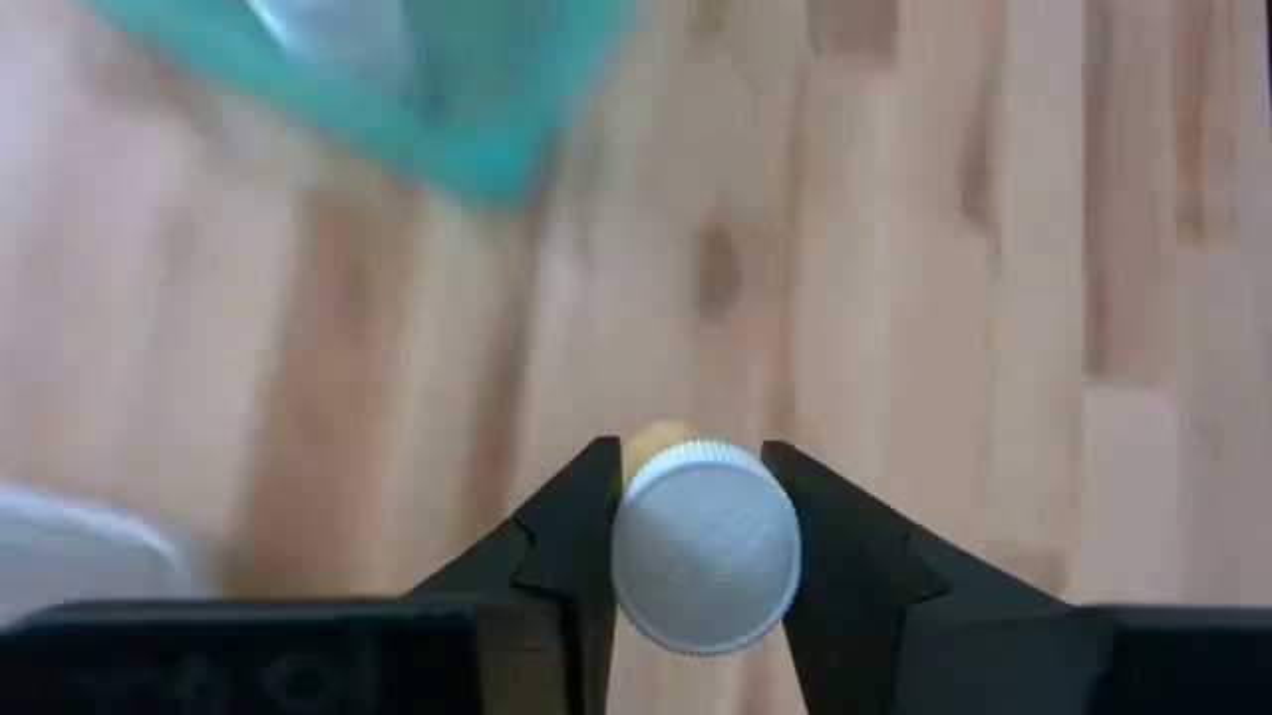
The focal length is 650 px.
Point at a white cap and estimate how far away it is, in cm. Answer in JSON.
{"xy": [708, 503], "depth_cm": 8.3}
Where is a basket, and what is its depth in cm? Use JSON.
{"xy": [477, 138], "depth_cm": 26.3}
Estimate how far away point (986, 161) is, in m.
0.290
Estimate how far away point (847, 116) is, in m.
0.284
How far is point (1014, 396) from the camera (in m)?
0.273
